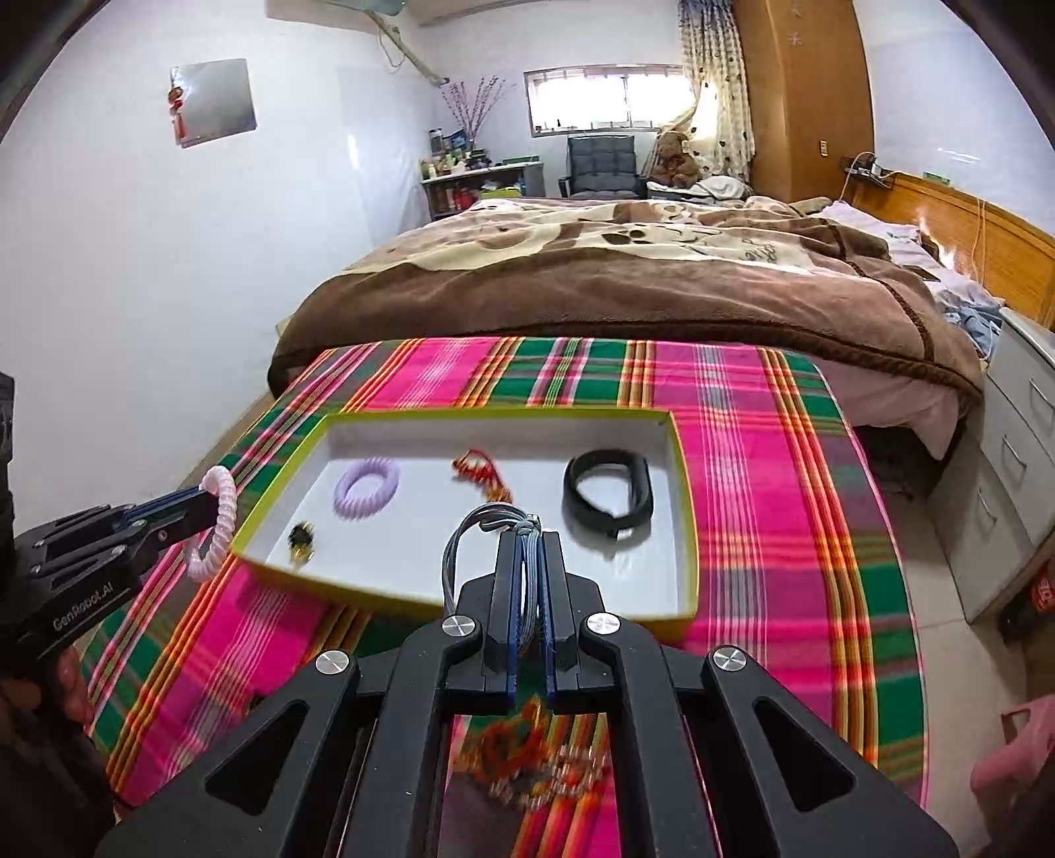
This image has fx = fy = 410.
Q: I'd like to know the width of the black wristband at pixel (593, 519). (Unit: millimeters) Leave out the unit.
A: 51
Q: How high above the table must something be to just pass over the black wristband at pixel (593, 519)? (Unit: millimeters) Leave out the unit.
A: 20
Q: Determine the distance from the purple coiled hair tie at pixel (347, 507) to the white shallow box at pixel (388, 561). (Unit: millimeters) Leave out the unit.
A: 59
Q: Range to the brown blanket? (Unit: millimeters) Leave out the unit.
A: 730
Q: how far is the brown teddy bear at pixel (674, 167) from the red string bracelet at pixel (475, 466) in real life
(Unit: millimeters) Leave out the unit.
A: 2670
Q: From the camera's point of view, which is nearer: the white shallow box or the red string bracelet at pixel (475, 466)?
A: white shallow box
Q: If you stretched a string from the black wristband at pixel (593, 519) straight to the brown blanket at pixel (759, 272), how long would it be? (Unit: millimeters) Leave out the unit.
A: 813
